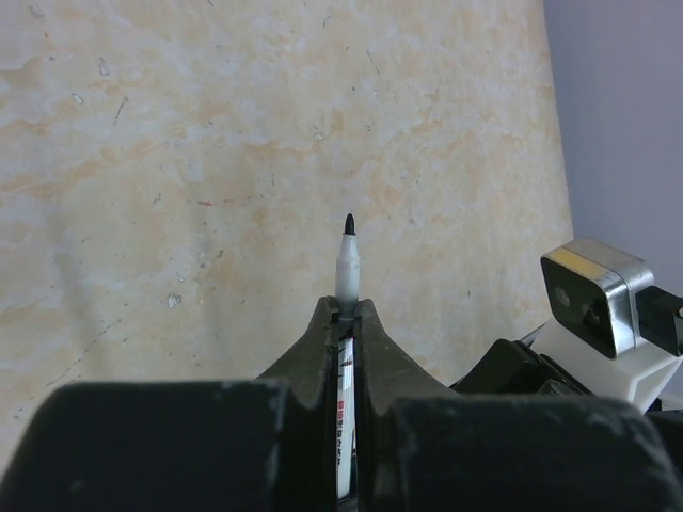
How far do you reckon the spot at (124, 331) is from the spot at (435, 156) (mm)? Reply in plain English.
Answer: Roughly 330 millimetres in a straight line.
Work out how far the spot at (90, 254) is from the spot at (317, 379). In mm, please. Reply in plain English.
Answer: Around 213 millimetres, point to point.
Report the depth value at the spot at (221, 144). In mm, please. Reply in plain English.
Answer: Maybe 289 millimetres.
